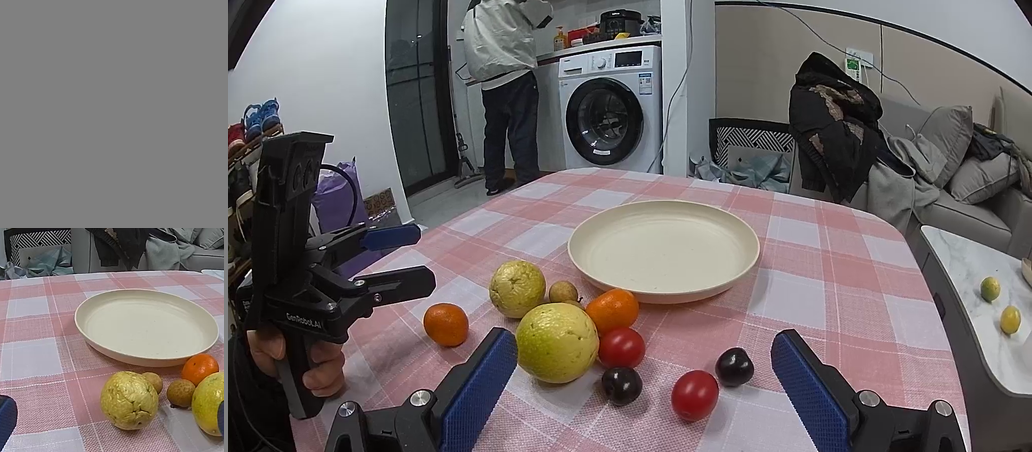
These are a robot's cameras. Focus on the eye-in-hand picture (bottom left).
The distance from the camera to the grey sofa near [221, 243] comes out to 1569 millimetres.
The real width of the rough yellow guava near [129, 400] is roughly 46 millimetres.
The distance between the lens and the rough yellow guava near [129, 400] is 171 millimetres.
